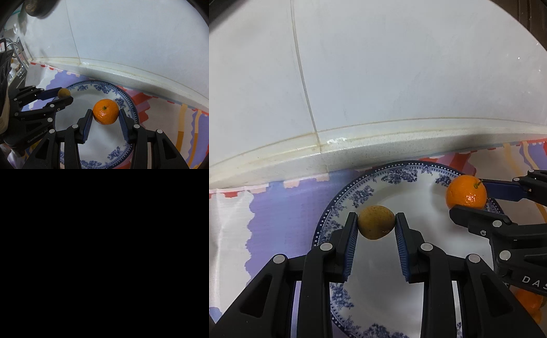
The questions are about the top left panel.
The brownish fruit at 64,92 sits 14.0 centimetres from the camera.
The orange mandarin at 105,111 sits 10.3 centimetres from the camera.
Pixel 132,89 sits 18.7 centimetres from the camera.
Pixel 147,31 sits 9.1 centimetres from the camera.
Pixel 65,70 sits 26.0 centimetres from the camera.
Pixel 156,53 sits 11.3 centimetres from the camera.
